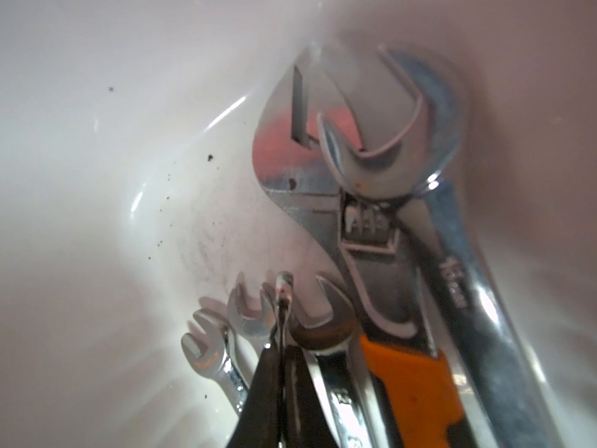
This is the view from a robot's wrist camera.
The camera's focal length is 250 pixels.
Input: What is the distance between the camera and the surface at (334, 379)?
A) 9.3 cm
B) 17.5 cm
C) 32.9 cm
Output: A)
Input: What's the distance to the surface at (310, 50) from the camera position?
A) 5.4 cm
B) 7.7 cm
Output: B)
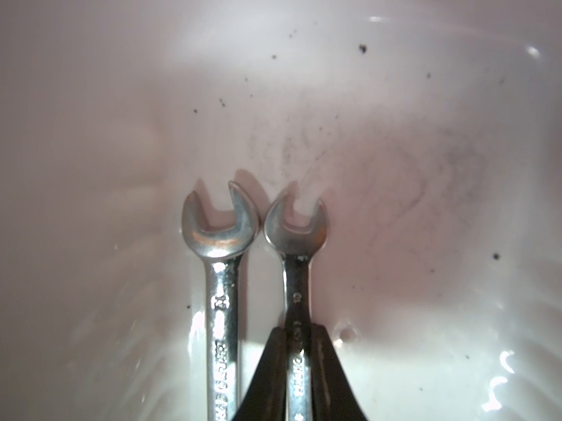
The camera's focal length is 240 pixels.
Input: What is the distance between the camera and the surface at (329, 120)?
A) 3.9 cm
B) 34.8 cm
C) 8.0 cm
D) 16.7 cm
Output: C)
Input: What's the distance to the surface at (345, 123) from the camera position?
A) 12.6 cm
B) 8.0 cm
C) 19.8 cm
Output: B)
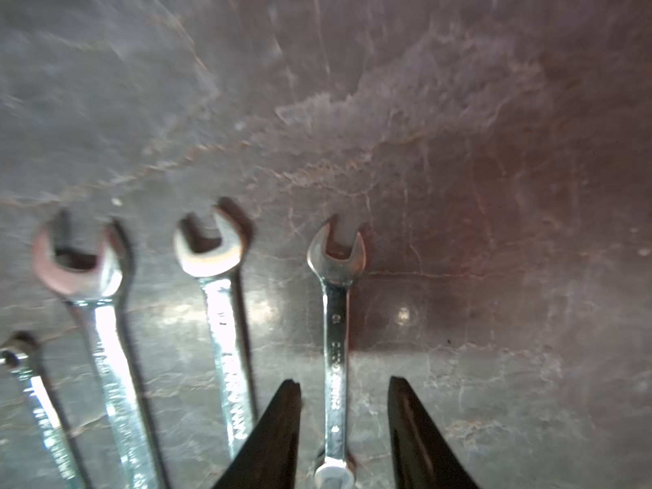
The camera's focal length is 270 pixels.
Input: What is the distance between the camera and the surface at (472, 64)?
A) 9.7 cm
B) 5.4 cm
Output: A)
Input: What's the distance to the surface at (18, 399) from the camera position?
A) 25.3 cm
B) 88.9 cm
C) 13.5 cm
D) 47.4 cm
Output: C)
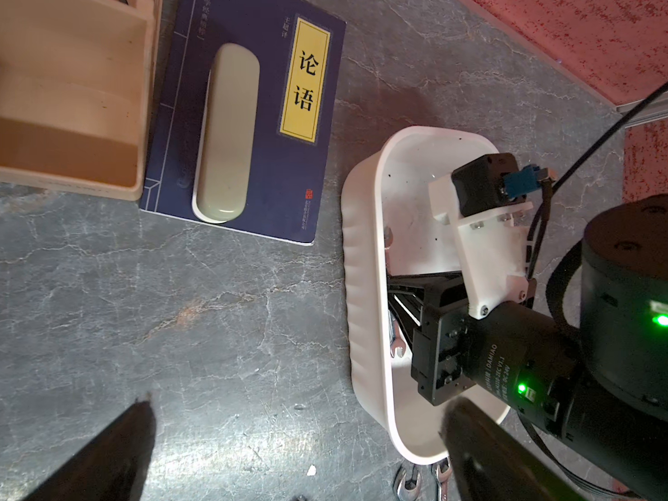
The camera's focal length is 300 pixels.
Input: What is the distance between the camera and the surface at (573, 336)?
A) 18.2 cm
B) 9.4 cm
C) 4.8 cm
D) 2.5 cm
Output: A)
Input: What's the distance to the surface at (630, 291) from the camera position?
A) 2.6 cm
B) 12.3 cm
C) 5.6 cm
Output: B)
